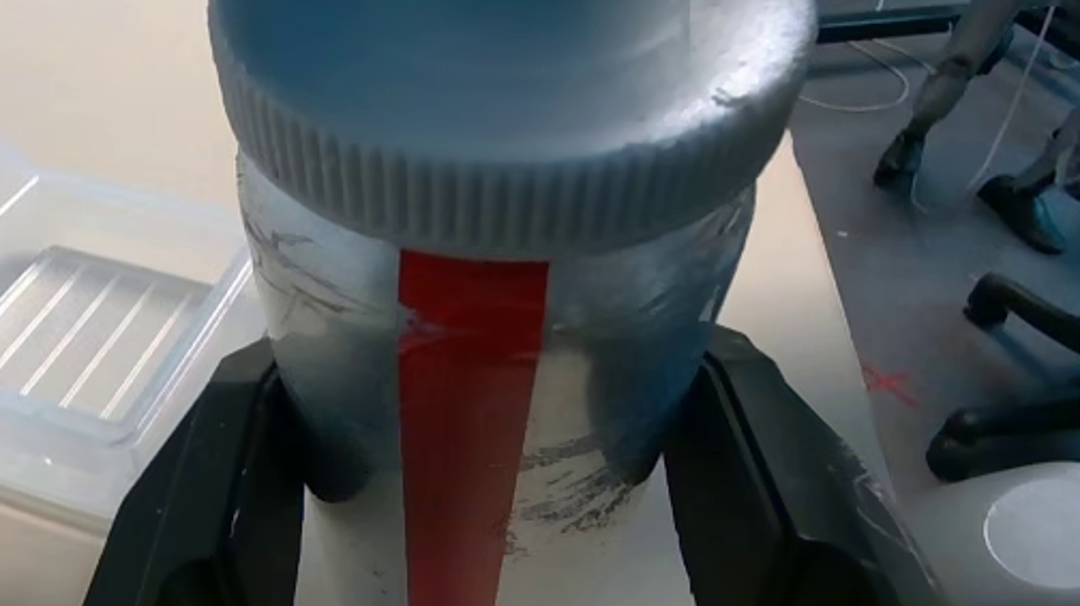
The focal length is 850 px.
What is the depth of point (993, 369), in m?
1.26
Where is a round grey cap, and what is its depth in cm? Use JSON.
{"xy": [523, 52], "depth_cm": 6.6}
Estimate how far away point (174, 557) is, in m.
0.08
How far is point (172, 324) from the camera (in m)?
0.26
